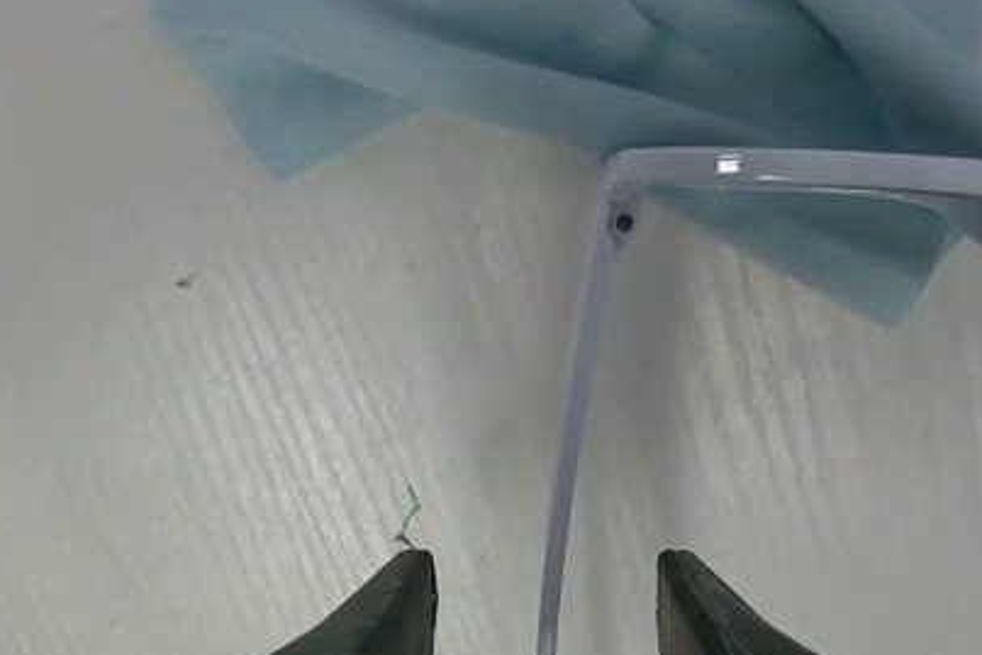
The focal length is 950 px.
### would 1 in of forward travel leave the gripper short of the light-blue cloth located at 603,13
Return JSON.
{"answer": true}

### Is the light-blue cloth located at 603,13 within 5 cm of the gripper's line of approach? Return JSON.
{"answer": false}

